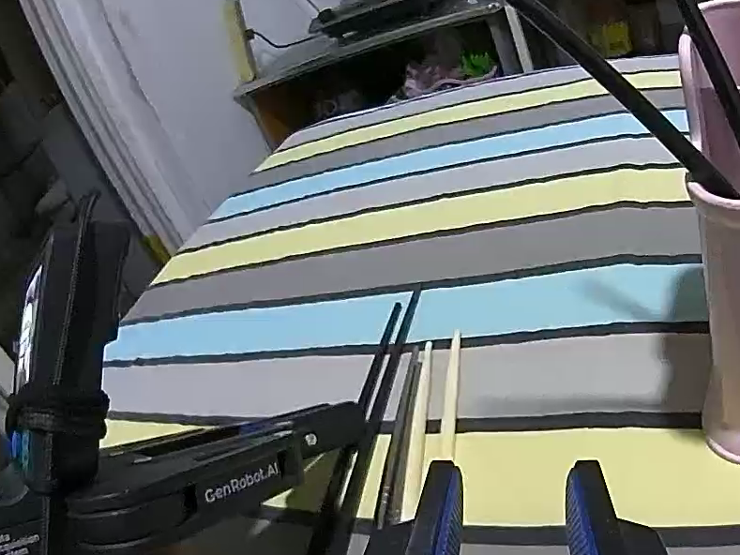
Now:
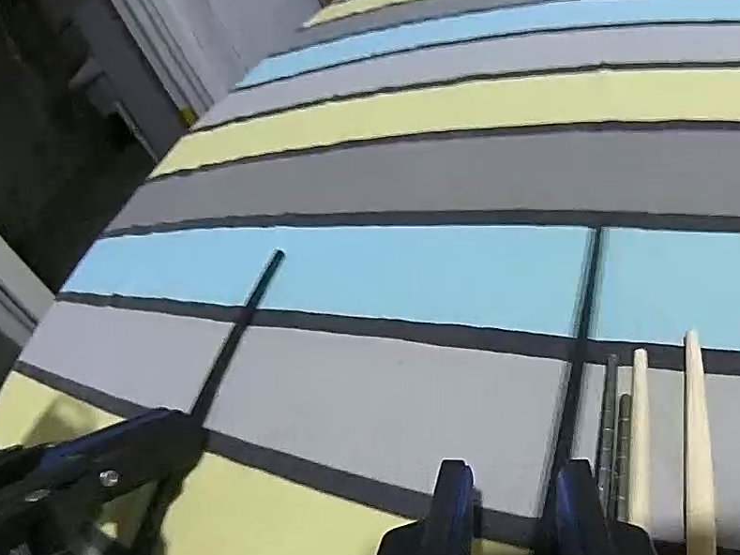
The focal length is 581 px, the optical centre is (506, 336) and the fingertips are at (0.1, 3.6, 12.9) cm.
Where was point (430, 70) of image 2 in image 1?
[341, 206]
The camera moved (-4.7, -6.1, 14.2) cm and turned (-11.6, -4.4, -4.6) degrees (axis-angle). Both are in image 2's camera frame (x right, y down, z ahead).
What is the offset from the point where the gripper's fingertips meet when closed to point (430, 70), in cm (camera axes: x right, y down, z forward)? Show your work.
Match in image 1: (341, 206)
Lens distortion: too large to triangulate
Estimated depth ≈ 28.4 cm
Right of the camera ≈ -4.1 cm
Down from the camera ≈ -14.1 cm
Offset = (right, down, depth) - fingertips = (-4.1, -14.1, 28.4) - (0.1, 3.6, 12.9) = (-4.2, -17.7, 15.5) cm
Is that point where the fingertips would close? no
